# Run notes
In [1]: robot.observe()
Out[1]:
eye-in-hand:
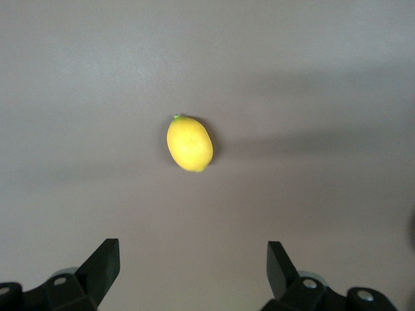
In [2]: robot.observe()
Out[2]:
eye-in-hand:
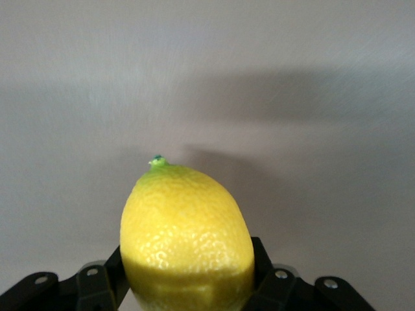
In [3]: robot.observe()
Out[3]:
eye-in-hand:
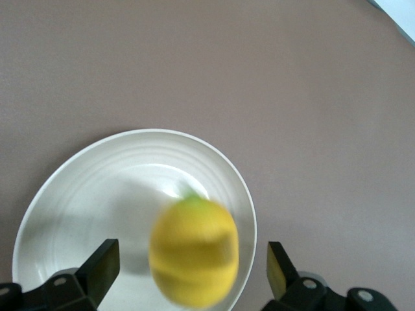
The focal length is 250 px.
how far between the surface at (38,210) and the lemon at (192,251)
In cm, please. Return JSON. {"estimate_cm": 11.3}
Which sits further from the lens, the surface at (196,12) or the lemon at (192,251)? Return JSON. {"estimate": "surface at (196,12)"}
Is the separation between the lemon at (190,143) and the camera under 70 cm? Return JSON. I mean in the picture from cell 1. {"estimate": true}
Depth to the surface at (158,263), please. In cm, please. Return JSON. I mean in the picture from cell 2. {"estimate_cm": 10.2}
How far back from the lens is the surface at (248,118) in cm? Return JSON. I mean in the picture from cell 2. {"estimate_cm": 15.9}
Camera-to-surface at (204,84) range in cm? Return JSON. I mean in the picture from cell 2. {"estimate_cm": 15.5}
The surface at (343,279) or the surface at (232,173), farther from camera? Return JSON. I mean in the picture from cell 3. {"estimate": "surface at (343,279)"}
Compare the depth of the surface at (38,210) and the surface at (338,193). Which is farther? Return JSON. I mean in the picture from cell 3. {"estimate": "surface at (338,193)"}
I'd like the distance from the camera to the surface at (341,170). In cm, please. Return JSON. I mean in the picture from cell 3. {"estimate_cm": 34.6}
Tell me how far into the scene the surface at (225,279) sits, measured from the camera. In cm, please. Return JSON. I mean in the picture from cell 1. {"estimate_cm": 47.2}
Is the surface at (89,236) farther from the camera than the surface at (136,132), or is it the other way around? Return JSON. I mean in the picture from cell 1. {"estimate": "surface at (89,236)"}
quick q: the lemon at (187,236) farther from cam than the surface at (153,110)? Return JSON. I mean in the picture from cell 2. {"estimate": false}
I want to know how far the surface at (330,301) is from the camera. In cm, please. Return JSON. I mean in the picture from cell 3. {"estimate_cm": 10.0}
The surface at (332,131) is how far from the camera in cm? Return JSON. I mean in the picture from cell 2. {"estimate_cm": 15.8}
